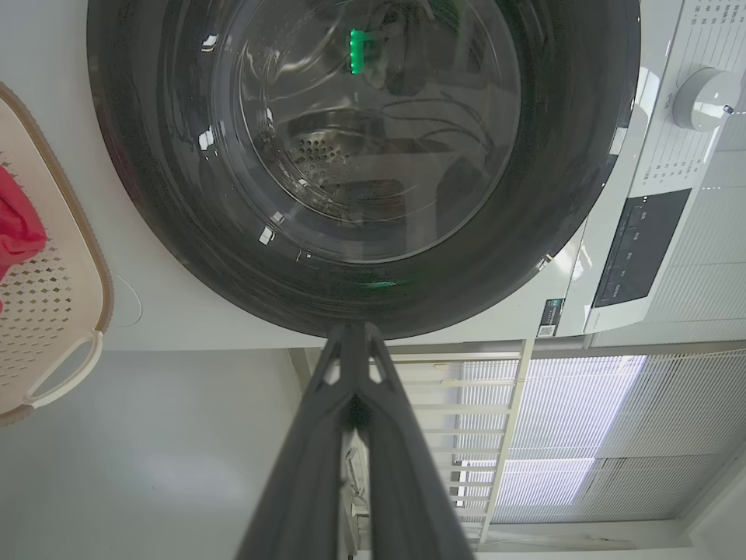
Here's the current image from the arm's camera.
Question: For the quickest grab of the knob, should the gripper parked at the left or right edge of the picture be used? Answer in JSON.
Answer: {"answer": "right"}

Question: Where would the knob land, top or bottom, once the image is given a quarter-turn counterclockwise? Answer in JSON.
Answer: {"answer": "top"}

